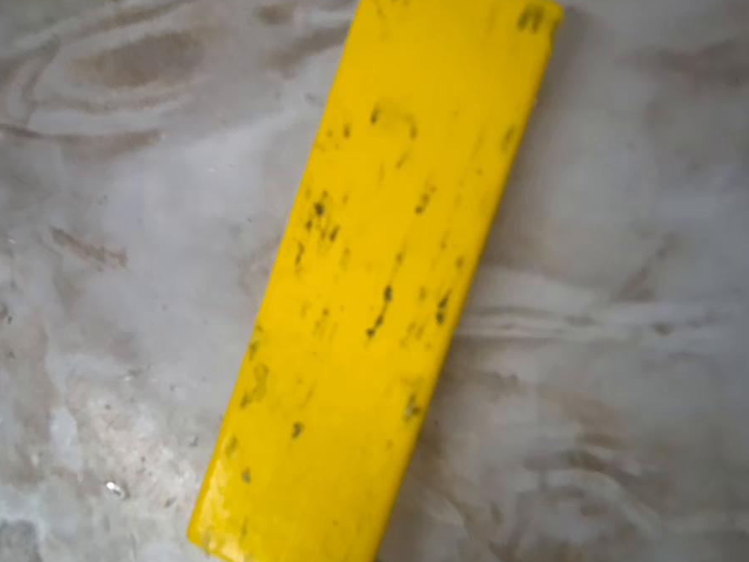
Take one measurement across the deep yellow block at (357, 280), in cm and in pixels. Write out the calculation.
True size ≈ 2.9 cm
Endpoints: (278, 253), (458, 315)
Size in the image = √((458 - 278)² + (315 - 253)²) = 190 px
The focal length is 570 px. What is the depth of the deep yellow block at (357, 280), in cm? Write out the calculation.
Distance from the camera = focal length · true size / size in the image = 570 · 2.9 / 190 = 8.7 cm
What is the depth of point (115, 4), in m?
0.114
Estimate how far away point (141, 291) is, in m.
0.111
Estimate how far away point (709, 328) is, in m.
0.086
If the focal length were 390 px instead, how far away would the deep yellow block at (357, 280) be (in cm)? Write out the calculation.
Distance from the camera = focal length · true size / size in the image = 390 · 2.9 / 190 = 6.0 cm
